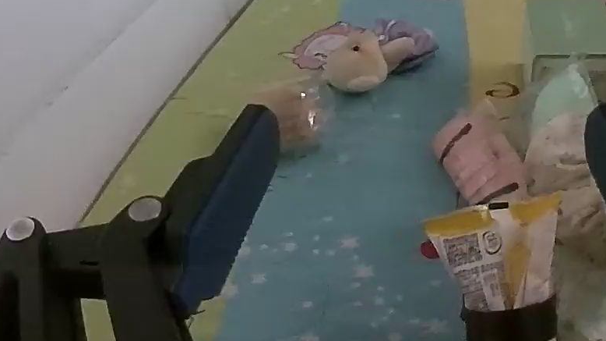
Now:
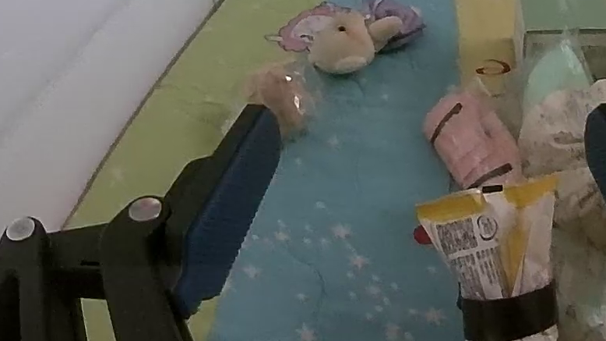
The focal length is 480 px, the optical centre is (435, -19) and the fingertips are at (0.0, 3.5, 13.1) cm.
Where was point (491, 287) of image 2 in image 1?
[494, 298]
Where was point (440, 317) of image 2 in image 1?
[443, 328]
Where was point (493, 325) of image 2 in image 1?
[494, 335]
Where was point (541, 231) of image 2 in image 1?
[544, 247]
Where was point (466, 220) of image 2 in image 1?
[472, 235]
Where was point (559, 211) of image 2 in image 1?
[562, 228]
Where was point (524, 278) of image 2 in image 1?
[526, 291]
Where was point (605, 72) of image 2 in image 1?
out of view
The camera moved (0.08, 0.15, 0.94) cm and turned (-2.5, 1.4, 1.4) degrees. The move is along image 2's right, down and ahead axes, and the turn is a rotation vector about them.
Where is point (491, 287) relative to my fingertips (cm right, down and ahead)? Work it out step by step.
Same point in image 1: (494, 298)
Lens distortion: too large to triangulate
Depth: about 15.9 cm
Right of the camera: about 2.2 cm
Down from the camera: about 11.9 cm
Offset = (right, down, depth) - fingertips = (2.2, 11.9, 15.9) - (0.0, 3.5, 13.1) = (2.2, 8.4, 2.8) cm
Between the fingers? no
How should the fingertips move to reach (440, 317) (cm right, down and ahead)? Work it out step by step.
Same point in image 1: (443, 328)
Lens distortion: too large to triangulate
Depth: about 18.9 cm
Right of the camera: about 0.3 cm
Down from the camera: about 16.1 cm
Offset = (right, down, depth) - fingertips = (0.3, 16.1, 18.9) - (0.0, 3.5, 13.1) = (0.3, 12.6, 5.8) cm
Between the fingers? no
